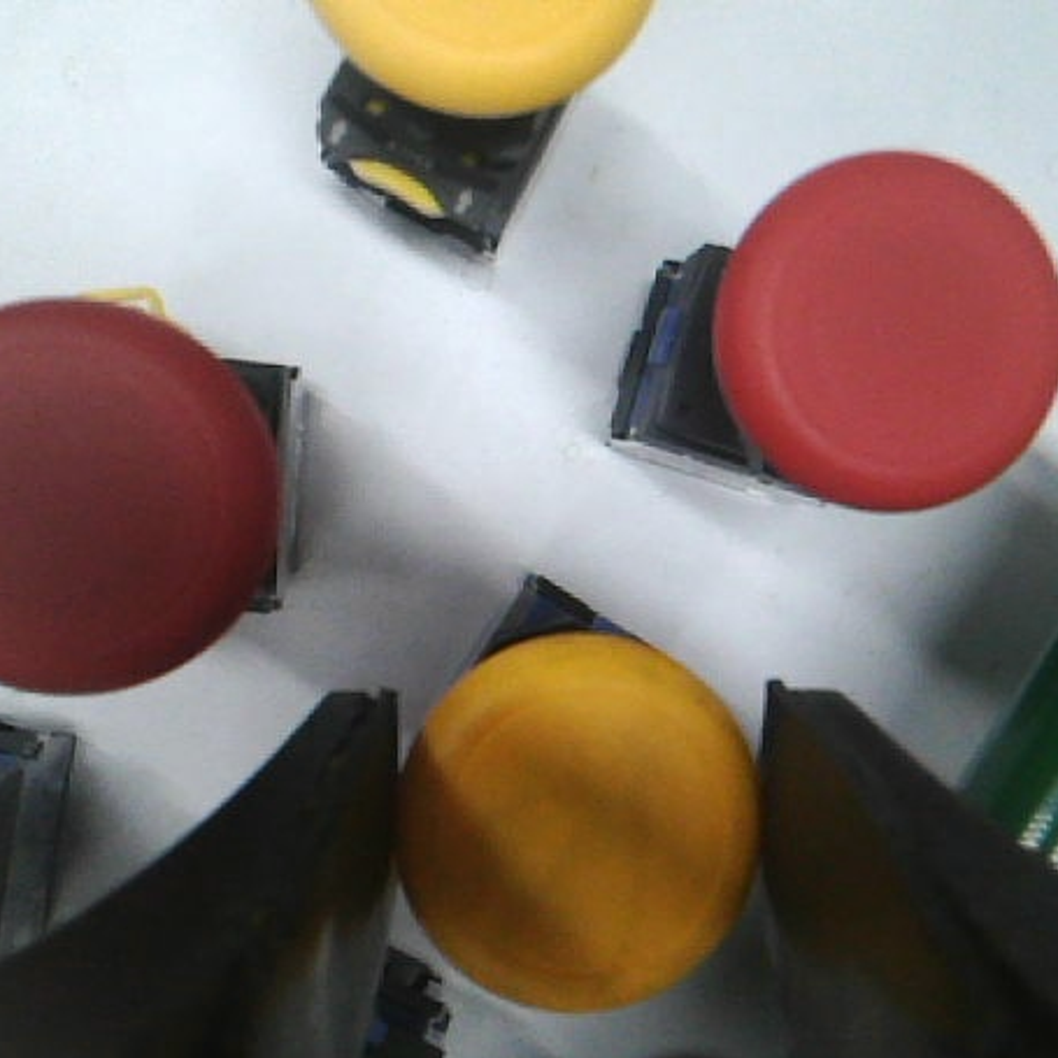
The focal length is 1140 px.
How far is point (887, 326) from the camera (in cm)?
12.0
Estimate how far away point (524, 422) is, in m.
0.190
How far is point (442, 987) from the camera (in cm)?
19.0
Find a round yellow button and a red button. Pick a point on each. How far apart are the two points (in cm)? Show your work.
Round yellow button: at (582, 789), depth: about 11.7 cm
Red button: at (70, 475), depth: about 10.8 cm
Gap across the image: about 5.8 cm
Depth gap = 11.7 - 10.8 = 0.9 cm
Straight-line distance = sqrt(gap across the image^2 + depth gap^2) = sqrt(5.8^2 + 0.9^2) = 5.9 cm
